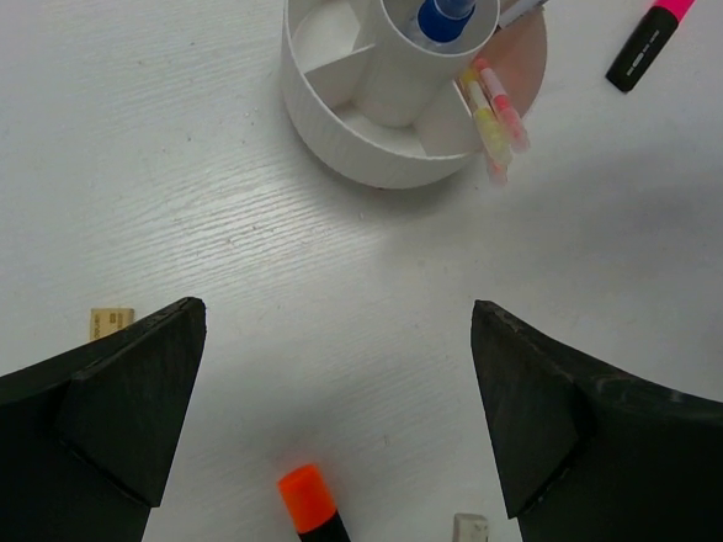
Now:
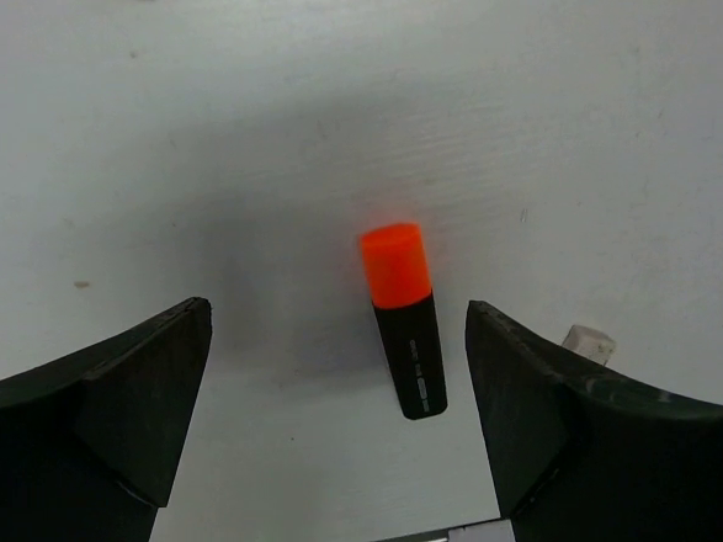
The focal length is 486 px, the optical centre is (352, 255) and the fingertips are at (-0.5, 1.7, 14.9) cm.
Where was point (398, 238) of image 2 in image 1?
[303, 474]
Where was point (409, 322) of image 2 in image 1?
[326, 538]
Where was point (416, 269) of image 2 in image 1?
[321, 493]
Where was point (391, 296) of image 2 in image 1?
[307, 519]
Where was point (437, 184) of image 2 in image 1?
[321, 432]
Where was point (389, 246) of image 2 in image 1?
[298, 482]
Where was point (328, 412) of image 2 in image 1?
out of view
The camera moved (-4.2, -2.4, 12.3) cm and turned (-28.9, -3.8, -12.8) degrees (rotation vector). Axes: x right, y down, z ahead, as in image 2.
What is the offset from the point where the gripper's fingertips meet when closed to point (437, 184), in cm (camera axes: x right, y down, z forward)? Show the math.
Match in image 1: (321, 432)
Lens distortion: small
Corrected for the turn = (321, 432) rotated by (28.9, 3.8, 12.8) degrees = (345, 174)
Shift in x = 345 - 437 = -92 px
Pixels from centre = 345 - 352 = -7 px
Depth = (focal length * move right - pixels from centre * move ahead) / shift = (486 * (-4.2) - (-7) * 12.3) / (-92) = (-2041.2 - (-86.1)) / (-92) = -1955.1 / (-92) = 21.3 cm
Right of the camera = (x - centre x) * depth / focal length = (437 - 352) * 21.3 / 486 = 3.7 cm
Down from the camera = (y - centre y) * depth / focal length = (184 - 255) * 21.3 / 486 = -3.1 cm
Offset = (right, down, depth) - fingertips = (3.7, -3.1, 21.3) - (-0.5, 1.7, 14.9) = (4.2, -4.8, 6.4) cm
Is that point where the fingertips would close? no
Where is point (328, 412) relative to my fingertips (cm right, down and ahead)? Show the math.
Match in image 1: out of view, so can't triangulate
Estimated depth ~ 25.5 cm
Right of the camera = (x - centre x) * depth / focal length = (328 - 352) * 25.5 / 486 = -1.3 cm
Down from the camera = (y - centre y) * depth / focal length = (412 - 255) * 25.5 / 486 = 8.2 cm
Offset = (right, down, depth) - fingertips = (-1.3, 8.2, 25.5) - (-0.5, 1.7, 14.9) = (-0.8, 6.5, 10.6) cm
Is that point where the fingertips would close? no
